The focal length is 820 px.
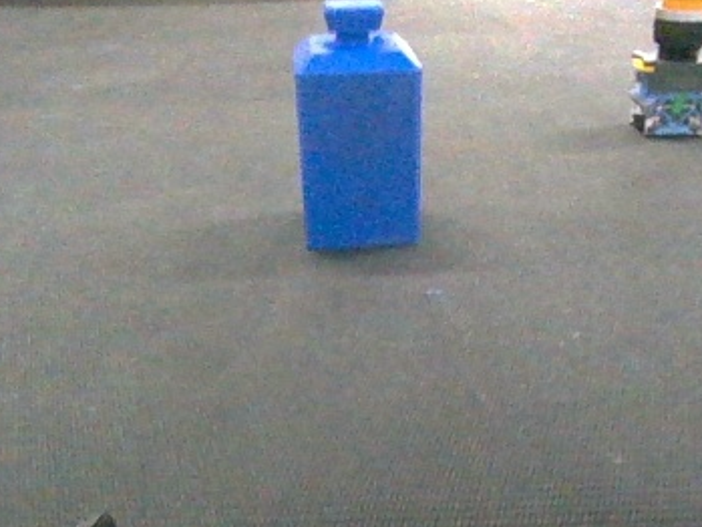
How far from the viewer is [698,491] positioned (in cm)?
19.6

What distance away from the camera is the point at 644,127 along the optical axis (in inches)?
17.72

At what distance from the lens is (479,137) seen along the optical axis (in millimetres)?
461

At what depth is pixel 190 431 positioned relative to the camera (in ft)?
0.74

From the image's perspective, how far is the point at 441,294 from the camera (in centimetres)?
29.1

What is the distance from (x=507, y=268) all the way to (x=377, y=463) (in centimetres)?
12.2

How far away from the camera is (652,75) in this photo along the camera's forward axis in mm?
438

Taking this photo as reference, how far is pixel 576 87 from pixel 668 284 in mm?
298

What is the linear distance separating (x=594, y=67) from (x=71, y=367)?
0.49 m

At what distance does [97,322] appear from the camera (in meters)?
0.28

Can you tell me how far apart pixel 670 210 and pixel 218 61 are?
42.6 cm

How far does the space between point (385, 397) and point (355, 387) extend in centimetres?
1.0

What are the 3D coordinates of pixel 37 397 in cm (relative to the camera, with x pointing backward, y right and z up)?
(-24.2, -9.3, -4.0)

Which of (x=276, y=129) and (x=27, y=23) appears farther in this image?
(x=27, y=23)

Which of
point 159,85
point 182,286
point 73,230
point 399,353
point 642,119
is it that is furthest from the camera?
point 159,85

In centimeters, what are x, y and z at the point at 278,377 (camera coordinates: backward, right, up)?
(-24.7, -2.2, -3.5)

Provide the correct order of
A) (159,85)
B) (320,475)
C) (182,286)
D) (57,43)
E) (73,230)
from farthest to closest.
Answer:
1. (57,43)
2. (159,85)
3. (73,230)
4. (182,286)
5. (320,475)

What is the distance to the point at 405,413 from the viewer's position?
228 millimetres

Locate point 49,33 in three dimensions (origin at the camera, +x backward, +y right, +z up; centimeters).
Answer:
(-82.1, -28.9, 21.9)

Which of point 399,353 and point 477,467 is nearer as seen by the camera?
point 477,467

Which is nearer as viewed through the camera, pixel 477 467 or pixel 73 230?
pixel 477 467

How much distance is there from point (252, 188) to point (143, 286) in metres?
0.10

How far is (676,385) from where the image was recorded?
23.5 cm
